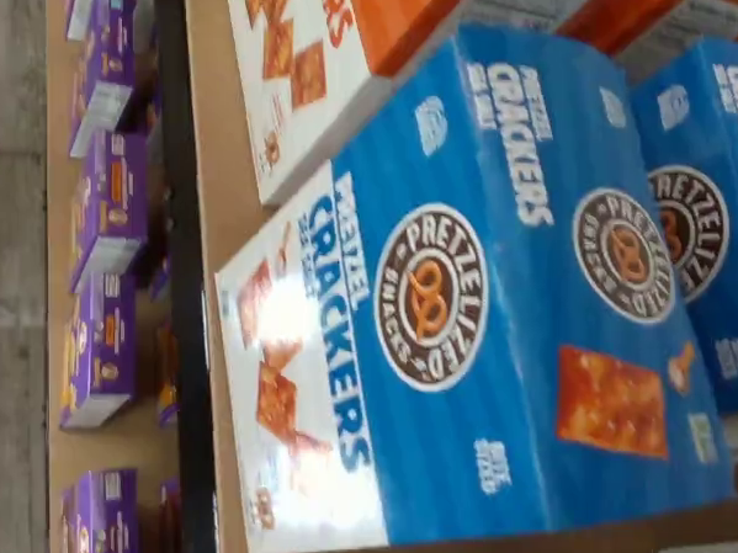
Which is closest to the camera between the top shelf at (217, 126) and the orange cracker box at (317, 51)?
orange cracker box
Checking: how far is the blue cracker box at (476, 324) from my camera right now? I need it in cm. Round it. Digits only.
20
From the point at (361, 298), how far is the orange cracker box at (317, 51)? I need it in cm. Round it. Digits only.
15
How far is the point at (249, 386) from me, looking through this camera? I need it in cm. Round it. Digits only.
34
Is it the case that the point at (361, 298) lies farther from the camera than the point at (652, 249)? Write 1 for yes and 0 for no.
1
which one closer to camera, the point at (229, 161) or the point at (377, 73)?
point at (377, 73)
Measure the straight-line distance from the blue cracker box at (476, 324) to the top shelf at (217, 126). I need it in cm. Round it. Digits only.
27
